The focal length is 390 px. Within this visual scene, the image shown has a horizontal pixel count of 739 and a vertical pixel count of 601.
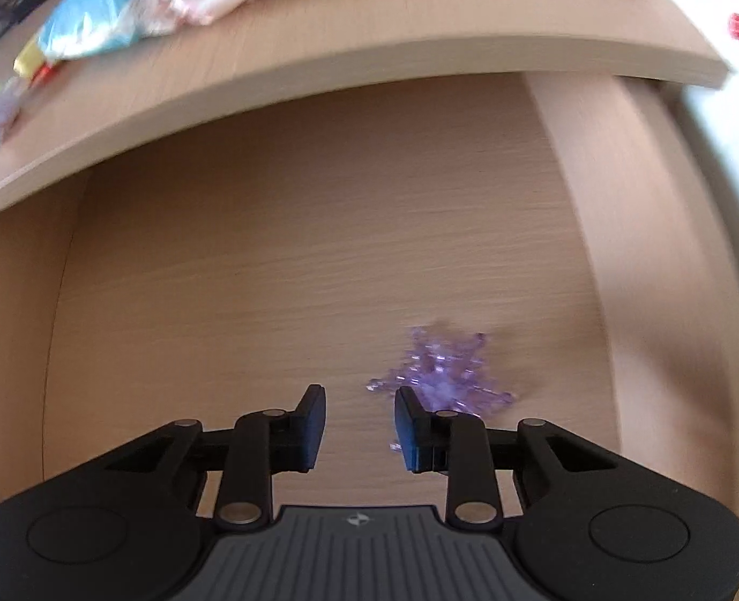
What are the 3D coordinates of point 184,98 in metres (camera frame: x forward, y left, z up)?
(0.137, 0.075, 0.083)

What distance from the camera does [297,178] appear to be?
0.254 m

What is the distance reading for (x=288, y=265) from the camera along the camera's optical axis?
0.235m

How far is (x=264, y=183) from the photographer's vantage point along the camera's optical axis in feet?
0.841

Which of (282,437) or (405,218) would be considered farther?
(405,218)

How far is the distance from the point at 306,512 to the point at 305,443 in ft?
0.113

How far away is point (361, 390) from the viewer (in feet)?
0.677

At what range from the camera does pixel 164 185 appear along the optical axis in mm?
272

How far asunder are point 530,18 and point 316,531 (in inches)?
7.04

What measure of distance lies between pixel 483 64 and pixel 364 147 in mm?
129

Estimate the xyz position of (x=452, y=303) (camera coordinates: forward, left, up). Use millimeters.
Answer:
(215, -44, -2)

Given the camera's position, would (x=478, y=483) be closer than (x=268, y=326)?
Yes

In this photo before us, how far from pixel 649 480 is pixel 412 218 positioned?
0.196 meters

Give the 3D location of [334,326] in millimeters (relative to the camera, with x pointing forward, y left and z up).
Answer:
(219, 19, -14)

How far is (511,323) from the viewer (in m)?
0.207

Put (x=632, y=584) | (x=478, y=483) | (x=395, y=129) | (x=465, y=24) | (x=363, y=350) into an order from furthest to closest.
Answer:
(x=395, y=129), (x=363, y=350), (x=465, y=24), (x=478, y=483), (x=632, y=584)

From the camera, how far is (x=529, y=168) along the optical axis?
23.4 cm

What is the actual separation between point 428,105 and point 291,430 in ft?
0.803

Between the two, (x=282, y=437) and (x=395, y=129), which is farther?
(x=395, y=129)

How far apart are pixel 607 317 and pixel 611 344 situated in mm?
16

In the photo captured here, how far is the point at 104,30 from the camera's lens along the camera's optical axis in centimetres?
13.4

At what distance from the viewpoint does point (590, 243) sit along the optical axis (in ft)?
0.700

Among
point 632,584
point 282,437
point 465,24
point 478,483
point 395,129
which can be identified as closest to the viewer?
point 632,584
